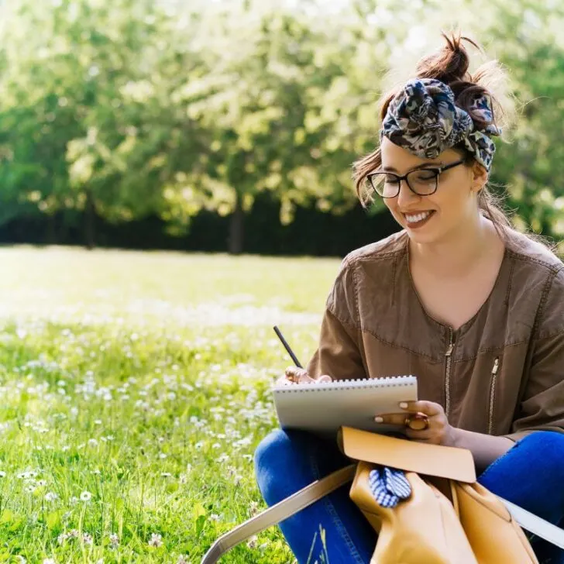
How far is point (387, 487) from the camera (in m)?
2.170
